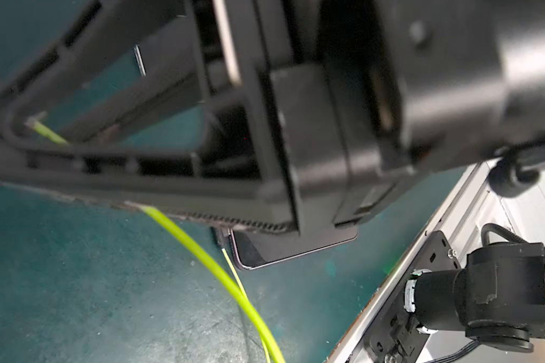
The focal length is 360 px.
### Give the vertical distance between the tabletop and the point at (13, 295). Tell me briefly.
Its height is 0.0 inches.

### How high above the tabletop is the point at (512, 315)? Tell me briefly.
Its height is 5.1 inches.

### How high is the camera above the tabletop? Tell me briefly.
The camera is at 10.8 inches.

